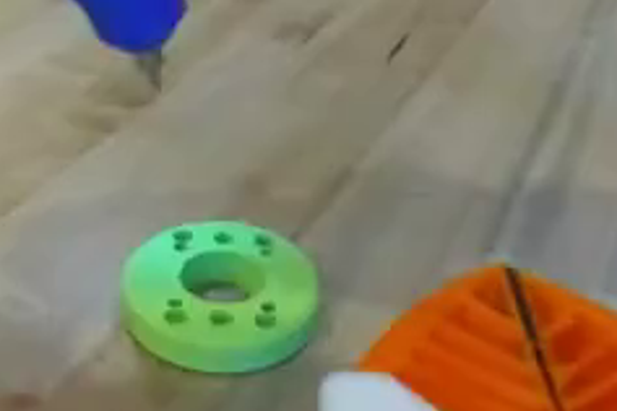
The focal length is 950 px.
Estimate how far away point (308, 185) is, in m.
0.53
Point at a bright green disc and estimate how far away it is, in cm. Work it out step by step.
Position in the image: (219, 279)
Opposite edges: (123, 297), (316, 297)
Span in pixels = 316 − 123 = 193 px
Physical span ≈ 8.4 cm
Depth = focal length × physical span / span in pixels = 950 × 8.4 / 193 = 41.3 cm
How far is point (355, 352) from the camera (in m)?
0.42
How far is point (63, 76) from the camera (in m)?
0.60
